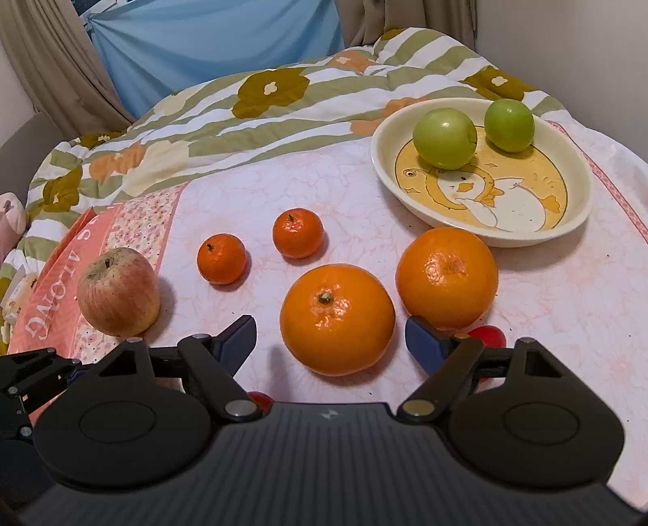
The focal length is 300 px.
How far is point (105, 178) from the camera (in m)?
0.758
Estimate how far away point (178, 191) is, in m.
0.316
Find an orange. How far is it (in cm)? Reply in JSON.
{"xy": [337, 319], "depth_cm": 12.1}
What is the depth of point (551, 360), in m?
0.067
